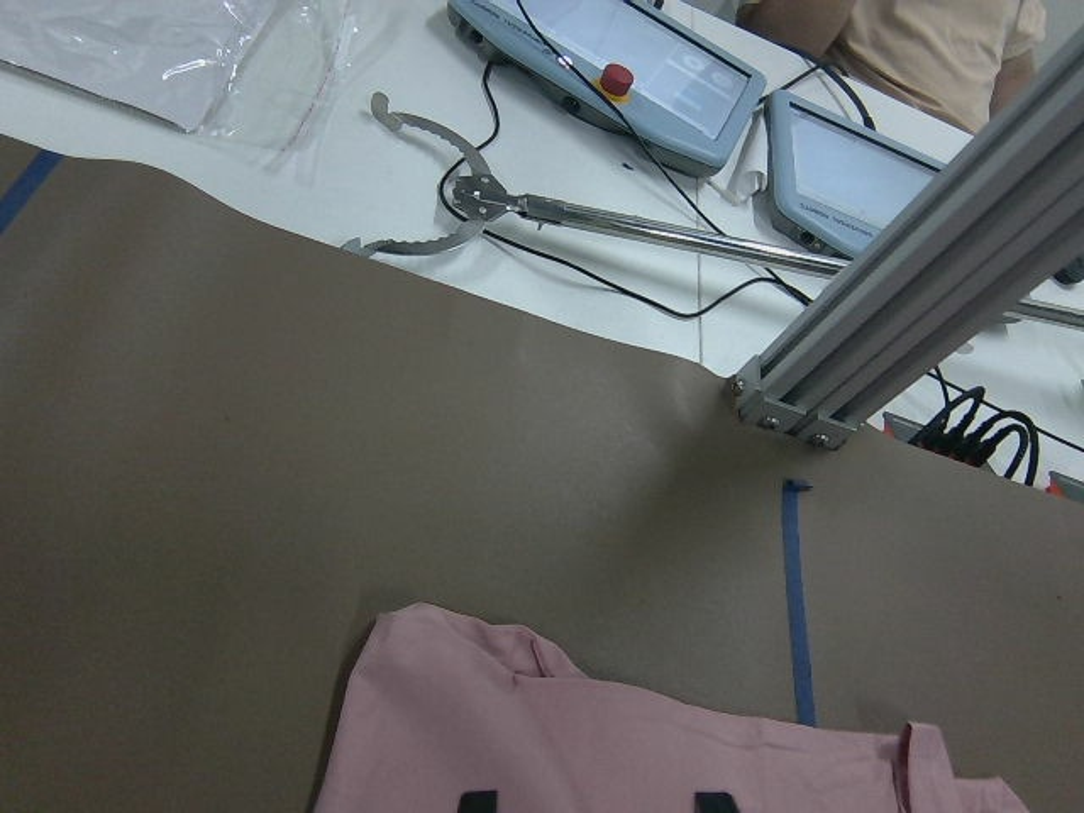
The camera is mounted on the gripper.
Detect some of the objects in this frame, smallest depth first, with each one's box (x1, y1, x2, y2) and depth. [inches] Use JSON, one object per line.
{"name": "pink cloth", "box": [315, 605, 1026, 813], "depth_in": 11.7}
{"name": "metal reacher grabber tool", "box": [342, 91, 1084, 329], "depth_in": 23.5}
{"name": "black cable bundle", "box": [910, 386, 1038, 486], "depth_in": 23.9}
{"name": "clear plastic bag", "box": [202, 0, 359, 164], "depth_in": 23.9}

